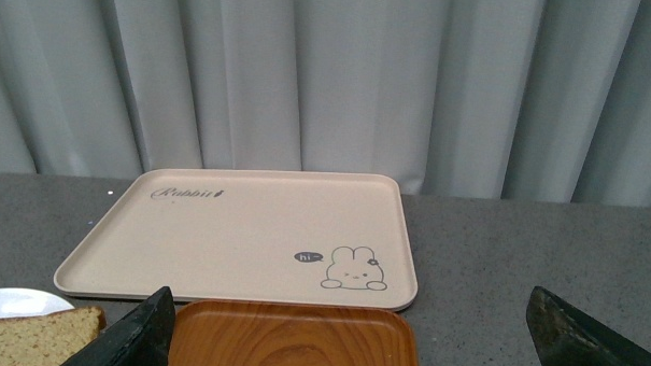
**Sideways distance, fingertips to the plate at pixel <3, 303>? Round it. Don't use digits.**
Thirty centimetres to the left.

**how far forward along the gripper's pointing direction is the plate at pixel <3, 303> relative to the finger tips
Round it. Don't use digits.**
Twenty-three centimetres.

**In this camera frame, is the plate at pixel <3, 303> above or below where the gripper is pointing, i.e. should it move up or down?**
Down.

